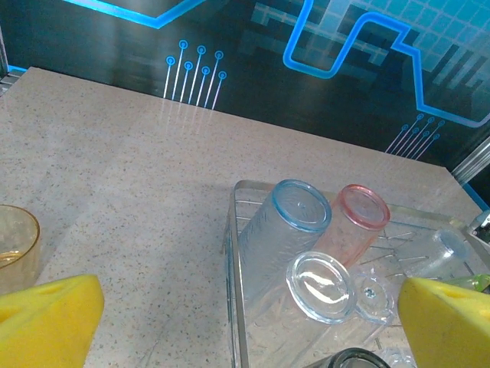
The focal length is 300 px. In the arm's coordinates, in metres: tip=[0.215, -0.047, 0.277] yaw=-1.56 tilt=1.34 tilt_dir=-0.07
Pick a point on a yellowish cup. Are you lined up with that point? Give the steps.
Yellowish cup: pixel (14, 241)
Where the gripper would land if it went straight down: below the picture
Gap right in the picture ≈ -0.181 m
Gap up in the picture ≈ 0.146 m
Picture right, in the arm's axes = (cos(yaw), sin(yaw)) = (cos(-1.56), sin(-1.56)) = (0.011, -1.000)
Picture up, in the arm's axes = (-sin(yaw), cos(yaw)) = (1.000, 0.011)
Move = gap right * picture right + gap up * picture up = -0.181 * (0.011, -1.000) + 0.146 * (1.000, 0.011) = (0.144, 0.183) m
New position = tip + move = (0.215, -0.047) + (0.144, 0.183) = (0.359, 0.136) m
Distance to move = sqrt(0.144^2 + 0.183^2) = 0.233 m
Lined up (within 0.02 m)? 0.233 >= 0.02, so no
